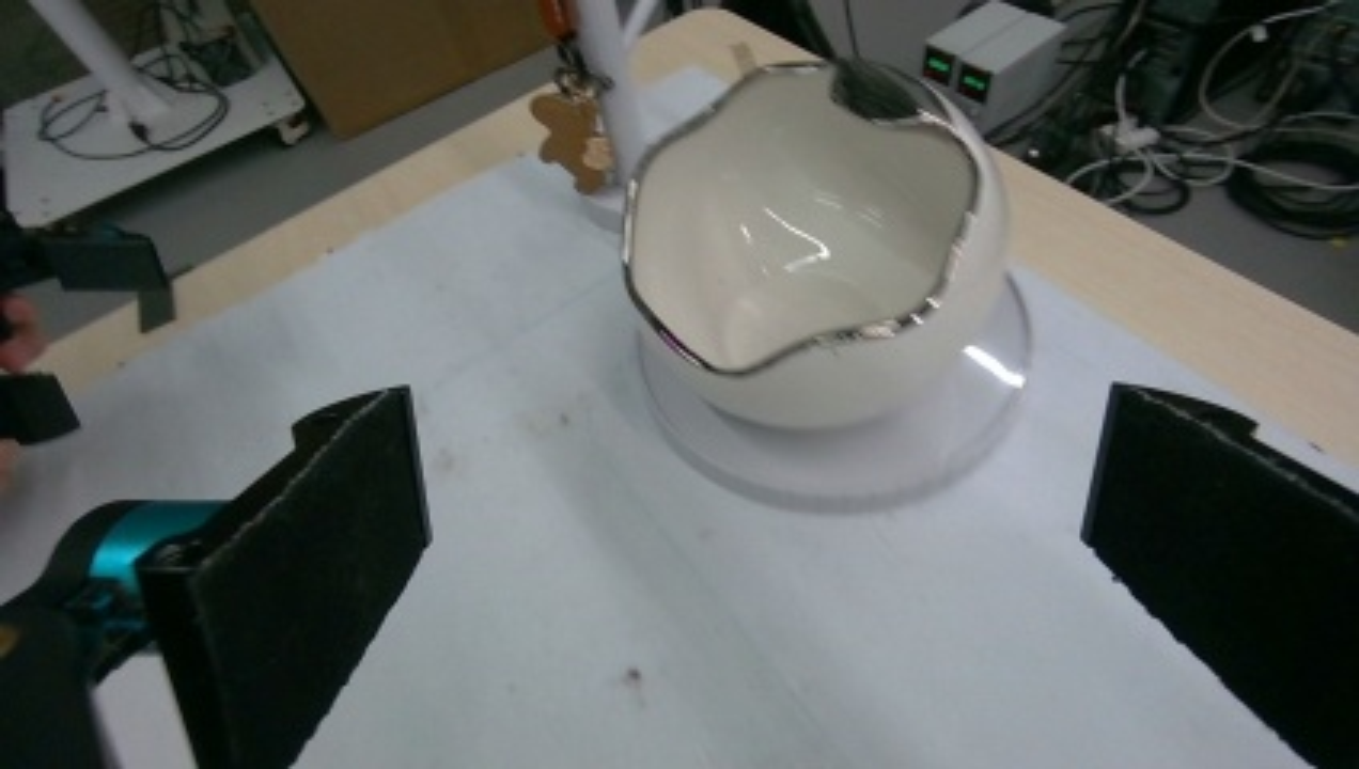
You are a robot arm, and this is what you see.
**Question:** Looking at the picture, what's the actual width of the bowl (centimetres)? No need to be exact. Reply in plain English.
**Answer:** To grasp the bowl, the gripper must open about 12 cm.

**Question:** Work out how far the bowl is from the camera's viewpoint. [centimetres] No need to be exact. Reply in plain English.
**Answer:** The depth of the bowl is 29 cm.

